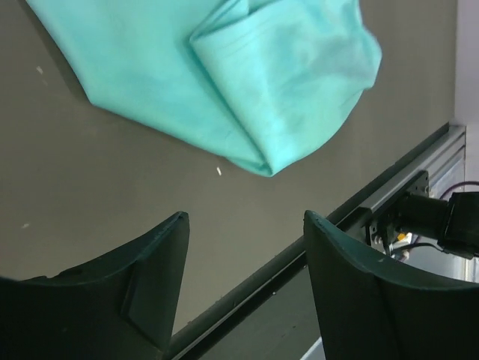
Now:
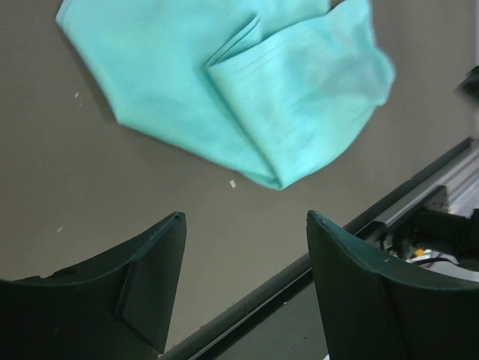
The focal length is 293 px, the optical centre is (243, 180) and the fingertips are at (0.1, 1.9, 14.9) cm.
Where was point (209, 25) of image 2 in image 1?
out of view
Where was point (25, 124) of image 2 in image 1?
out of view
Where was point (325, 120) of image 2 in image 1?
[315, 103]
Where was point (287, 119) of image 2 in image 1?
[276, 101]
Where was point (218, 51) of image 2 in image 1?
[202, 23]
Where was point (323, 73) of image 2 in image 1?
[313, 52]
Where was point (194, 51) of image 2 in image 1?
[176, 23]
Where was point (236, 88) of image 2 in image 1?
[223, 66]
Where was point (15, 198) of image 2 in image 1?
out of view
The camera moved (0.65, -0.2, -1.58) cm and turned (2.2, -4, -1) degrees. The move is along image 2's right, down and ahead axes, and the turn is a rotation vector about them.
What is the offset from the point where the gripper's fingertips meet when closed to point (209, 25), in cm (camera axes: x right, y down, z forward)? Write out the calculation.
In image 1: out of view, so can't triangulate
Estimated depth ~ 22.1 cm
Right of the camera = (x - centre x) * depth / focal length = (209 - 243) * 22.1 / 293 = -2.6 cm
Down from the camera = (y - centre y) * depth / focal length = (25 - 180) * 22.1 / 293 = -11.7 cm
From the fingertips = (right, down, depth) - fingertips = (-2.6, -11.7, 22.1) - (0.1, 1.9, 14.9) = (-2.7, -13.6, 7.2) cm
If I closed now, would that point be between the fingertips? no
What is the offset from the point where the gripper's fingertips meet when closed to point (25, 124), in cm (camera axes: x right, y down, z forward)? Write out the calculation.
In image 1: out of view, so can't triangulate
Estimated depth ~ 18.2 cm
Right of the camera ~ -13.8 cm
Down from the camera ~ -3.5 cm
From the fingertips = (right, down, depth) - fingertips = (-13.8, -3.5, 18.2) - (0.1, 1.9, 14.9) = (-13.9, -5.4, 3.3) cm
If I closed now, would that point be between the fingertips? no
